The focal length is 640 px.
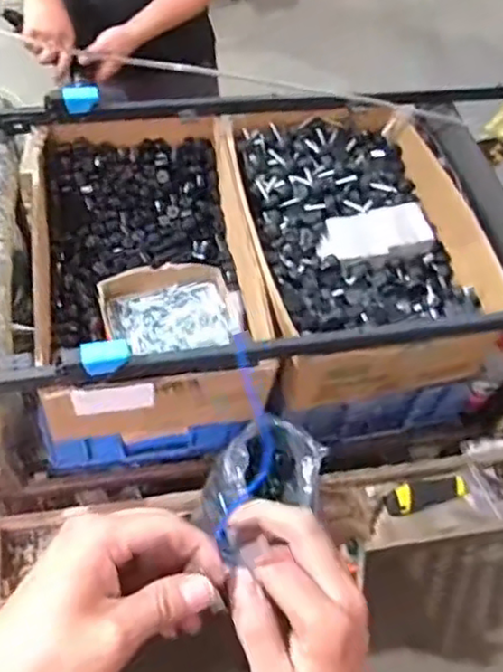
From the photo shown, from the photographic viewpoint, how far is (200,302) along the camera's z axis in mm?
1004

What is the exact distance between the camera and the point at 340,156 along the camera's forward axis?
1.141 m

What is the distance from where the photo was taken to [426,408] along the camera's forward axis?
1115 millimetres

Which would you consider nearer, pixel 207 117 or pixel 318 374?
pixel 318 374

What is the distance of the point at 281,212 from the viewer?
107.9cm

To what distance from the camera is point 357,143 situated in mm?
1177

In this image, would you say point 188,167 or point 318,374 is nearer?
point 318,374

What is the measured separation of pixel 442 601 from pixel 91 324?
111.2 centimetres

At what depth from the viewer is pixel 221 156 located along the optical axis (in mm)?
1082

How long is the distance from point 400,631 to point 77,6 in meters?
1.527

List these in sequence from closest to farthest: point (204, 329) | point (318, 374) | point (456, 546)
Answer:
1. point (318, 374)
2. point (204, 329)
3. point (456, 546)

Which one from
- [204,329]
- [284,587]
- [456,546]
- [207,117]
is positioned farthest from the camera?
[456,546]

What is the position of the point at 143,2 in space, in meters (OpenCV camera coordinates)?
(-0.204, -0.631, 1.140)

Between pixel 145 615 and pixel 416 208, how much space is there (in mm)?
909

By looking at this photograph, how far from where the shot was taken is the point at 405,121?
1.166 m

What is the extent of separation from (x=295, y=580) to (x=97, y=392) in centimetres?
47.5

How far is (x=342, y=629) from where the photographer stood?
0.373 metres

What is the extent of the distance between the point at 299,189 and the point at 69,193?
395 mm

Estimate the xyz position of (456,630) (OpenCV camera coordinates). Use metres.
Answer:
(0.462, 0.658, 1.598)

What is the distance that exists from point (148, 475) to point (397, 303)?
664 mm

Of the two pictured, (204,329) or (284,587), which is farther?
(204,329)

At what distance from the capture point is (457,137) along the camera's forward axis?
3.728 ft

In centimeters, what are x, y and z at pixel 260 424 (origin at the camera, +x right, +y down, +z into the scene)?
(1.1, 12.4, 97.2)
